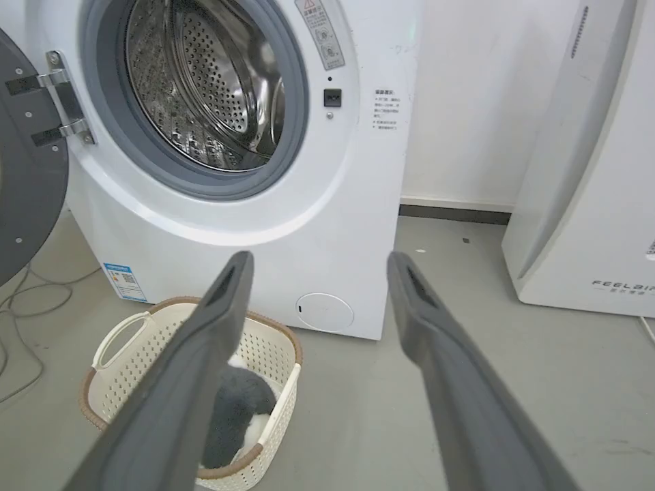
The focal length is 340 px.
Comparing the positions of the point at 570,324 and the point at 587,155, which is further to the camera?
the point at 570,324

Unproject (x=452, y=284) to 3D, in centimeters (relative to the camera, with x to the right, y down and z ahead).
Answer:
(30.7, 9.4, 83.7)

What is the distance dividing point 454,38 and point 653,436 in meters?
0.849

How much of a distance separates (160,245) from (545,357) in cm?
78.0

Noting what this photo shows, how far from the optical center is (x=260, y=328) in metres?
0.576

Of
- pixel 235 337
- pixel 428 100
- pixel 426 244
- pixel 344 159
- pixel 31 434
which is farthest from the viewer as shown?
pixel 426 244

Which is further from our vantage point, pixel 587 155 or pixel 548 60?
pixel 548 60

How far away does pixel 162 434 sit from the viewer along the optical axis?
5.9 centimetres

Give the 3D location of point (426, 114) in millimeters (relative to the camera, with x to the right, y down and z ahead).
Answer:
(255, -337, 867)

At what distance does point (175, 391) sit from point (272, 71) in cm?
82.0

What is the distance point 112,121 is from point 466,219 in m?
0.934

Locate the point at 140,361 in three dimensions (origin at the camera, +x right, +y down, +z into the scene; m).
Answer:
(-0.323, 0.201, 0.562)

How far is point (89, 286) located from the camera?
84.9 centimetres

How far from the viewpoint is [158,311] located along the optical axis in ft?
1.897

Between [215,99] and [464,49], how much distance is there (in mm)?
593

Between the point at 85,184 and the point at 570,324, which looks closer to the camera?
the point at 85,184

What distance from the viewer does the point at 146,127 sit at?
563mm

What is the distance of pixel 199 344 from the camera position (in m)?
0.078

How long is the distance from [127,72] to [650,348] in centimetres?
110.3

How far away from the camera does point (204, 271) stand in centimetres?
64.4

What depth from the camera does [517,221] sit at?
796 mm

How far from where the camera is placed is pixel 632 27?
43.0 cm

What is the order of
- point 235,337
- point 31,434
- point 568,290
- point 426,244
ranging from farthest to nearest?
1. point 426,244
2. point 568,290
3. point 31,434
4. point 235,337
